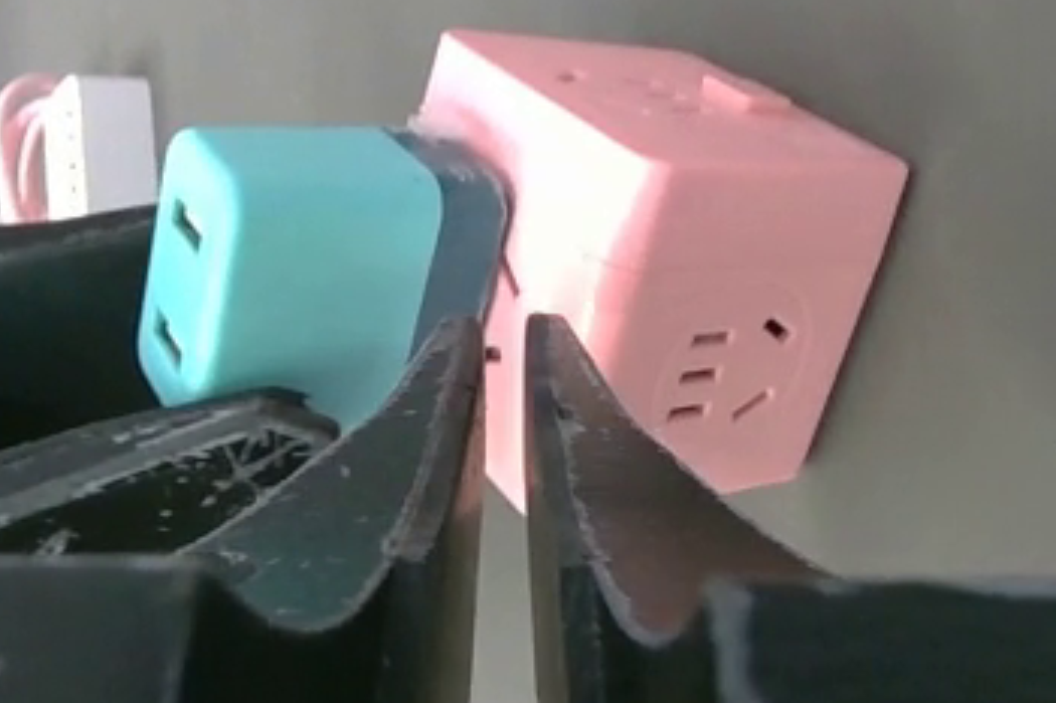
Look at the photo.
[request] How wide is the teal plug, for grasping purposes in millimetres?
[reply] Approximately 40 mm.
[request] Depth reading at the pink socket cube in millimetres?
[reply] About 160 mm.
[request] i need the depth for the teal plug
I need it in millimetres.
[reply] About 156 mm.
